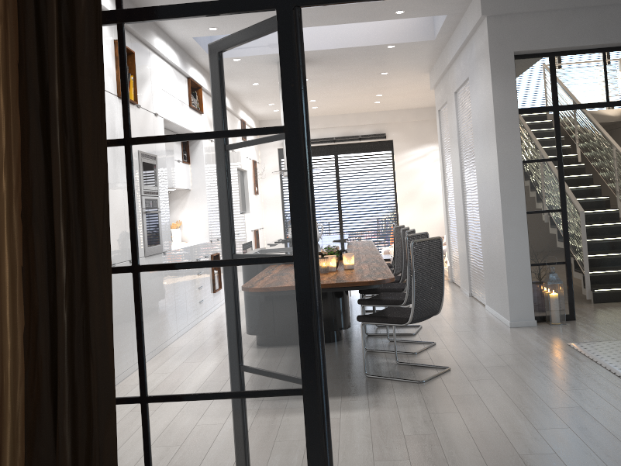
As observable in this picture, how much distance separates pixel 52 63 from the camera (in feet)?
7.81

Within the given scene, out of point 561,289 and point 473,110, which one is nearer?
point 561,289

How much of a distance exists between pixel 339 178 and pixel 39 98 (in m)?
13.0

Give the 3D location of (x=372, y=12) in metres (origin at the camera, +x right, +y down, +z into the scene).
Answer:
(0.67, -2.36, 7.26)

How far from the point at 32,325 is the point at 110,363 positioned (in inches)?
14.3

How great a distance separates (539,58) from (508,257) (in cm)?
203

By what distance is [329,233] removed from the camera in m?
15.5

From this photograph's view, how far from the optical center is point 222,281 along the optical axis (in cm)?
275

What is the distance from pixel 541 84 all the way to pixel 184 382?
5.43m

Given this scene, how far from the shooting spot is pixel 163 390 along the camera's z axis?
2.78 m

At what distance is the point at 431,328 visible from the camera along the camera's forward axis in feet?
23.2

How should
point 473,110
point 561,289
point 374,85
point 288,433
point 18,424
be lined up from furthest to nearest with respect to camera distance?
1. point 374,85
2. point 473,110
3. point 561,289
4. point 288,433
5. point 18,424

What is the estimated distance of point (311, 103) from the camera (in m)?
13.3

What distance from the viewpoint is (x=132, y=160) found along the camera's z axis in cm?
275

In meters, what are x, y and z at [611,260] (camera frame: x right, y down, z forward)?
(3.66, 0.33, 8.45)

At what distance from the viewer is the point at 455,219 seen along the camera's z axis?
395 inches

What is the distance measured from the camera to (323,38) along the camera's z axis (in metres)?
8.80

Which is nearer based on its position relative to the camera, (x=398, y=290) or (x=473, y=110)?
(x=398, y=290)

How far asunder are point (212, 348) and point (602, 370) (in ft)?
11.1

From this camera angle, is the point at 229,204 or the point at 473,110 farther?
the point at 473,110

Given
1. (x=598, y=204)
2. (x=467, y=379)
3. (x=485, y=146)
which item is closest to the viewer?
(x=467, y=379)

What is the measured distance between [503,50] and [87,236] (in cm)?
541

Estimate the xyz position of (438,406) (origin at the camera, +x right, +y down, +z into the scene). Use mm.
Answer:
(801, 1085, 4396)
